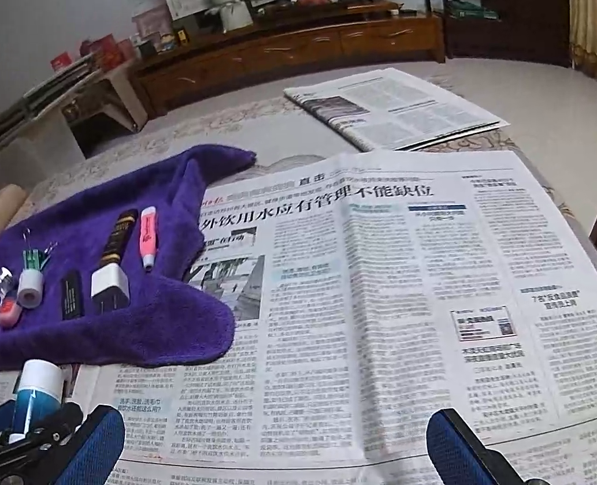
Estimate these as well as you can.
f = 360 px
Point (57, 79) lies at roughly 1218 mm from the camera.
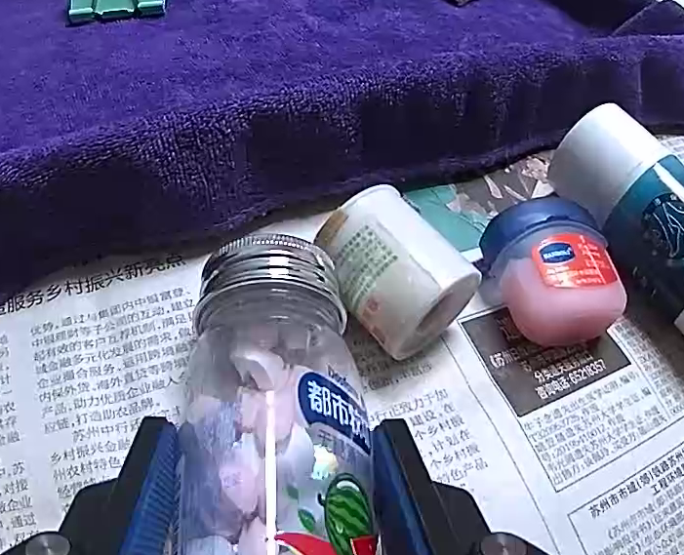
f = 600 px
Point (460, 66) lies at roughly 162 mm from the camera.
